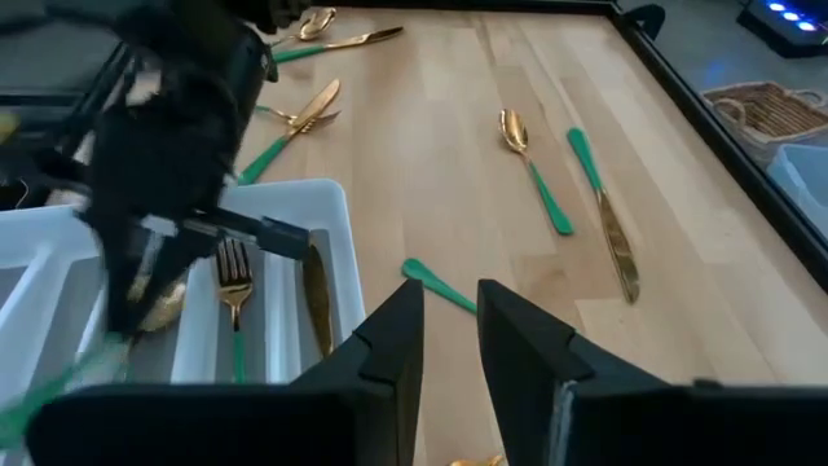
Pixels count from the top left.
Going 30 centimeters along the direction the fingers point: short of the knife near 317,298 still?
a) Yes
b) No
b)

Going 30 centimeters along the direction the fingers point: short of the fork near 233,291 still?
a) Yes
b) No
b)

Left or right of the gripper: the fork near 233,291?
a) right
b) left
b)

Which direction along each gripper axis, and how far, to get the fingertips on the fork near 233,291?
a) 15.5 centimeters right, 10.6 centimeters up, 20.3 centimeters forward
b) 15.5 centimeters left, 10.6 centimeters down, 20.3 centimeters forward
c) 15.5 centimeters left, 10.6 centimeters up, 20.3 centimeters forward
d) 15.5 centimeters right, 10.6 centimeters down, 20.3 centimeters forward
b)

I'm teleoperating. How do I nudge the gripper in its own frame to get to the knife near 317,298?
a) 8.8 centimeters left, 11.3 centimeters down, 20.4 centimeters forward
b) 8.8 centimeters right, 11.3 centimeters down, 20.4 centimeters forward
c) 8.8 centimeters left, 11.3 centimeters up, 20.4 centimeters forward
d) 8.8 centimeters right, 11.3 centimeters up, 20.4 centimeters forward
a)

